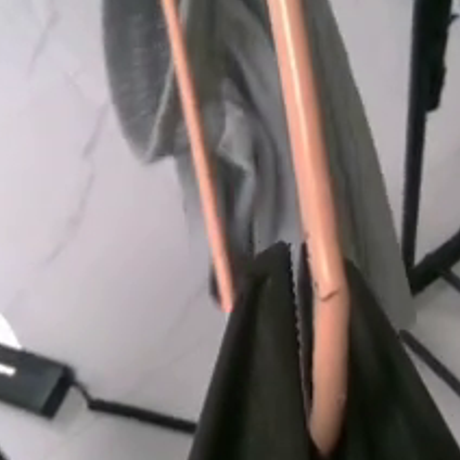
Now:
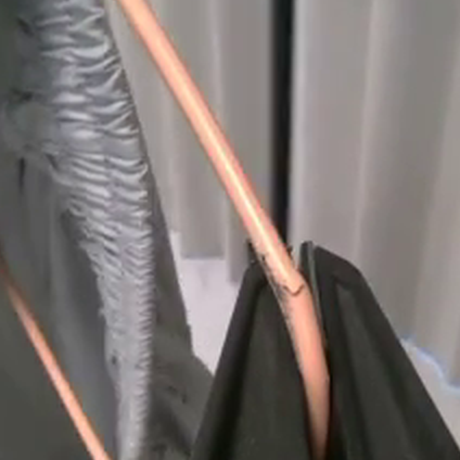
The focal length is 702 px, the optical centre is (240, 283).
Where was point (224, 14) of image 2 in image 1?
out of view
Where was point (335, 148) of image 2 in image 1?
out of view
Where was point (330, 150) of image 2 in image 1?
out of view
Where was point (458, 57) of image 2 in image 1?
out of view
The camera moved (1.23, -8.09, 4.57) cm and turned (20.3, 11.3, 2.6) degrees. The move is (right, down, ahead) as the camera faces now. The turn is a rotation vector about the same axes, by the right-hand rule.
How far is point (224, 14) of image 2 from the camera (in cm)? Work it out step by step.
Match in image 1: out of view, so can't triangulate
Estimated depth ≈ 140.3 cm
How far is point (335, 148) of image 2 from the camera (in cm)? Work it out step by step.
Match in image 1: out of view, so can't triangulate
Estimated depth ≈ 144.1 cm
